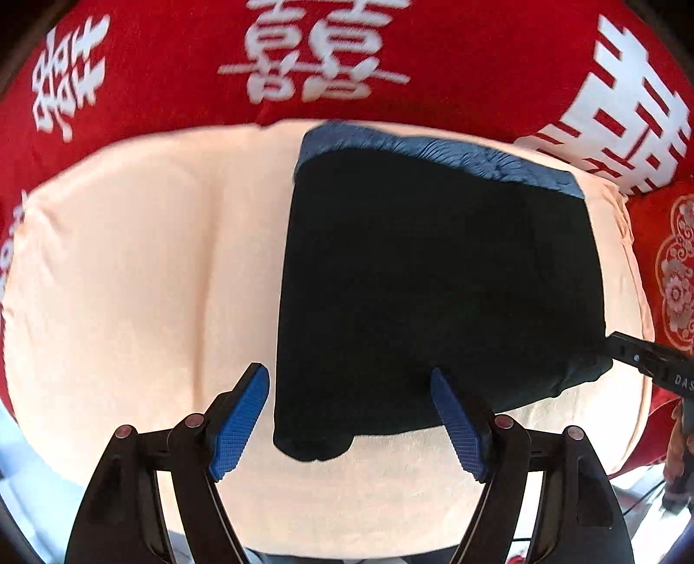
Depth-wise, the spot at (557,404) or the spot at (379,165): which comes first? the spot at (379,165)
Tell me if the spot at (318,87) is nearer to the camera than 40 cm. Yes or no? yes
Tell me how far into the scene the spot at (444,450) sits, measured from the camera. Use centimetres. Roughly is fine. 18 cm
